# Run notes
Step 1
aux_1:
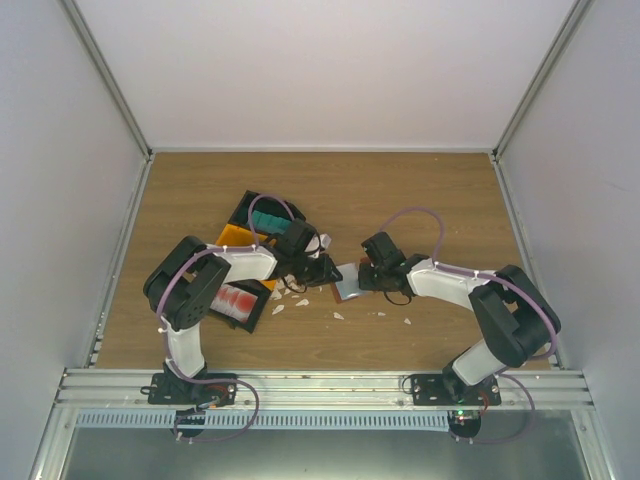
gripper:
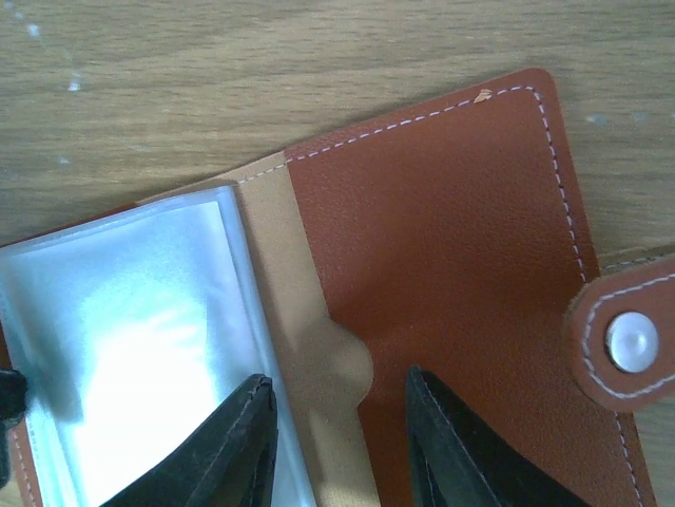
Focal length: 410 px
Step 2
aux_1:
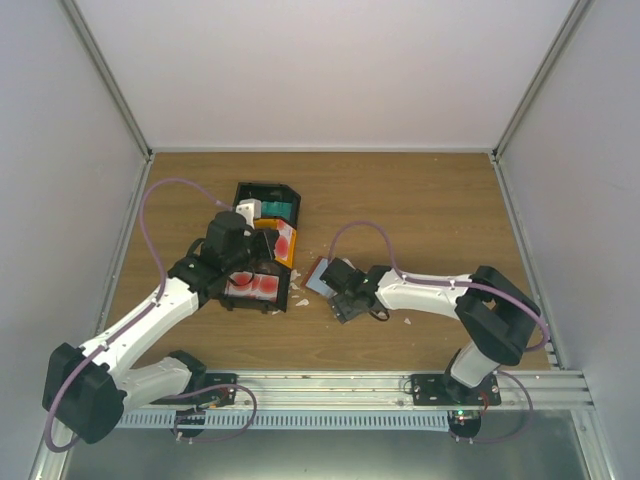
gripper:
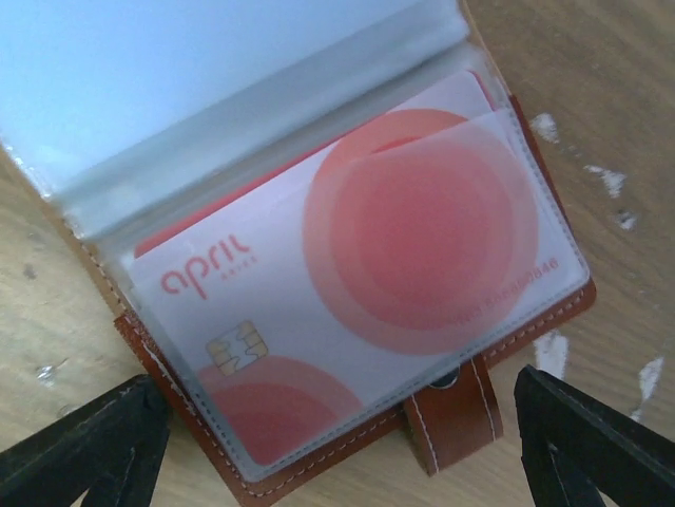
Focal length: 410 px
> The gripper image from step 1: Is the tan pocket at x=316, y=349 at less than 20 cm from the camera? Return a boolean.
True
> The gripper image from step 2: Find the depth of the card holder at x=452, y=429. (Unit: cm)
10.3
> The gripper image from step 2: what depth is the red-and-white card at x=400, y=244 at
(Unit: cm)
9.1
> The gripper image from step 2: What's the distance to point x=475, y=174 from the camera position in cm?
9.2
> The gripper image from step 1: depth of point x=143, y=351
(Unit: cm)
10.4
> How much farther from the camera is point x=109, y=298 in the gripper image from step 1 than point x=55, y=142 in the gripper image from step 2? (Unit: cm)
2.3
